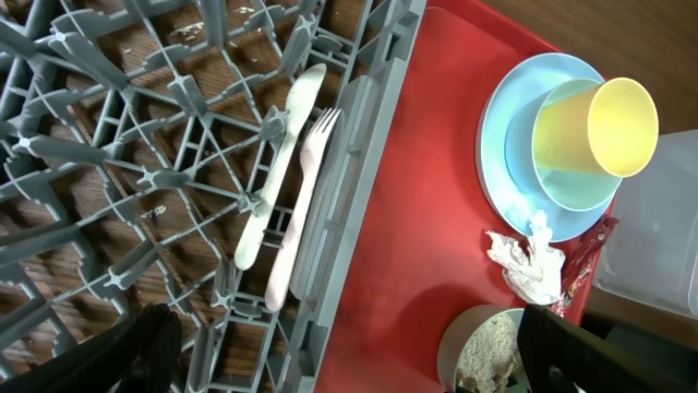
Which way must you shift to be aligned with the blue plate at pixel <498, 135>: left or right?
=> right
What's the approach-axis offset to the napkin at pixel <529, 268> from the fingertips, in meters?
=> 0.202 m
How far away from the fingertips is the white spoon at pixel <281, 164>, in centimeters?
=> 17.6 cm
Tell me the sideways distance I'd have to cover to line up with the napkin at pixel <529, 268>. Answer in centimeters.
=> right by 17.2 cm
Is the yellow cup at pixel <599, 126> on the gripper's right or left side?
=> right
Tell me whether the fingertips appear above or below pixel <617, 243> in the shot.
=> below
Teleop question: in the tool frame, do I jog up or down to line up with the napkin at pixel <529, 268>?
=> down
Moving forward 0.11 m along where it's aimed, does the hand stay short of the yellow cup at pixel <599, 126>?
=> yep
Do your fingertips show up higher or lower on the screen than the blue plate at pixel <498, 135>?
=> lower
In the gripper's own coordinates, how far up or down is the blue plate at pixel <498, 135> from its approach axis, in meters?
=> down by 0.024 m
